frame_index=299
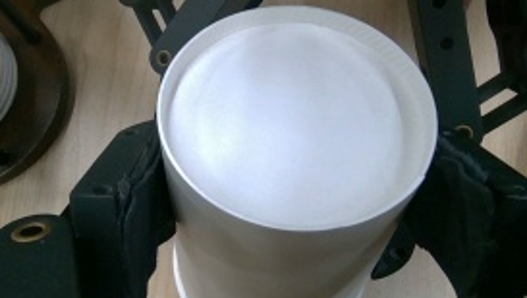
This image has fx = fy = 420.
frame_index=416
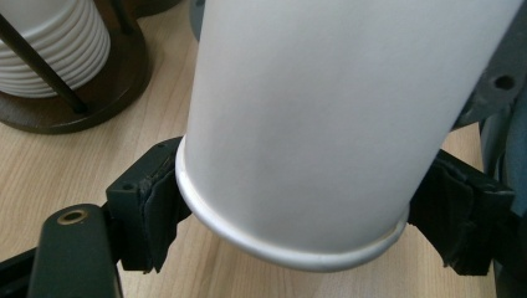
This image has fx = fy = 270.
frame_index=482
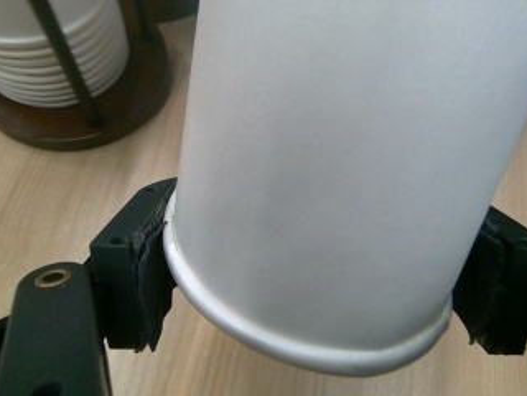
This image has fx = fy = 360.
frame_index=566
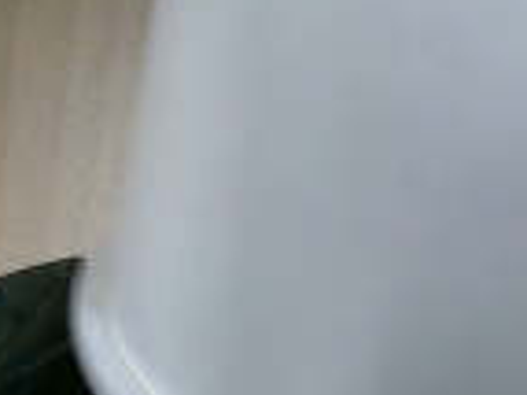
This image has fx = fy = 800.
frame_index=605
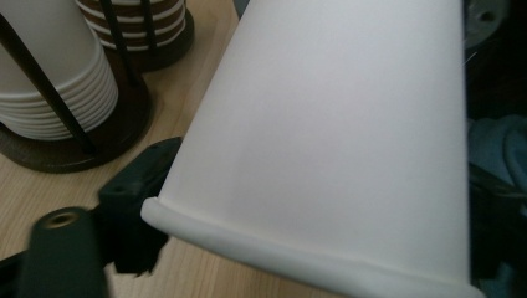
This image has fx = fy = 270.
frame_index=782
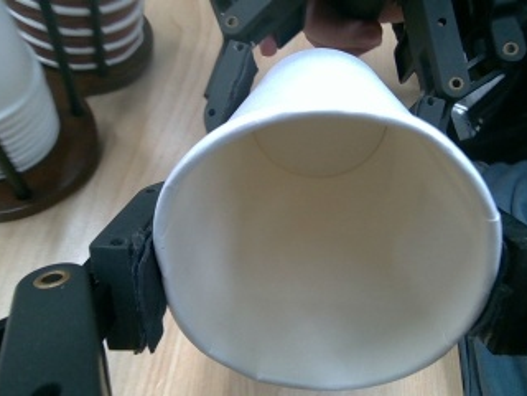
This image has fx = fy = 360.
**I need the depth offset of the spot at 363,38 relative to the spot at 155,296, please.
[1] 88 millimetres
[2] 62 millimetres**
[1] 88 millimetres

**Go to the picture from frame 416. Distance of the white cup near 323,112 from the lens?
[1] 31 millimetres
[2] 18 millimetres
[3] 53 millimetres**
[3] 53 millimetres

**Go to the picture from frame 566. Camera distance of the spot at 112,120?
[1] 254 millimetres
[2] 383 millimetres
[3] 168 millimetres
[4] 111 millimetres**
[3] 168 millimetres

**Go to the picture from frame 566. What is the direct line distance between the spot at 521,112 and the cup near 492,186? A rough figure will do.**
6 millimetres

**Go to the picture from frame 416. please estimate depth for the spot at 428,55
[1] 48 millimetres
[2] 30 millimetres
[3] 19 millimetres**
[1] 48 millimetres

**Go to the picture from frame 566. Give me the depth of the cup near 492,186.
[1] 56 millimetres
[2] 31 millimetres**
[1] 56 millimetres

